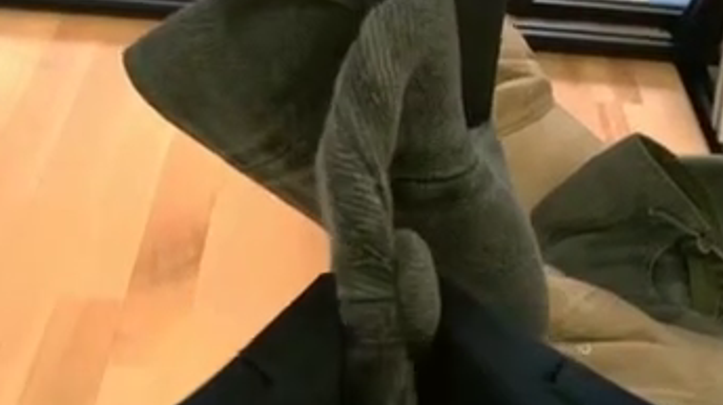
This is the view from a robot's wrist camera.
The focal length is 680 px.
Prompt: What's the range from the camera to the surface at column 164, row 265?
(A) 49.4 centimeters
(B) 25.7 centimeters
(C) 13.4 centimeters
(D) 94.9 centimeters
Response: (A)

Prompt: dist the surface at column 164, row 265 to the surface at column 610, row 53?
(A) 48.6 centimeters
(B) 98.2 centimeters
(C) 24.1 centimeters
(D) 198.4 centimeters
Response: (A)

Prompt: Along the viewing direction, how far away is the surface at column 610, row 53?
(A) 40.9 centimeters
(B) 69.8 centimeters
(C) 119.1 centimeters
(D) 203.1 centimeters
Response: (B)

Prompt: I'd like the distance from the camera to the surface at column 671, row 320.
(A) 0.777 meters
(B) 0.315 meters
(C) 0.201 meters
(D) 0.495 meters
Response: (D)

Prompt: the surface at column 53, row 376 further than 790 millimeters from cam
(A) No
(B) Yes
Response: (A)

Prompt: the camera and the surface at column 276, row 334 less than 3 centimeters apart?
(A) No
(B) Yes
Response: (A)

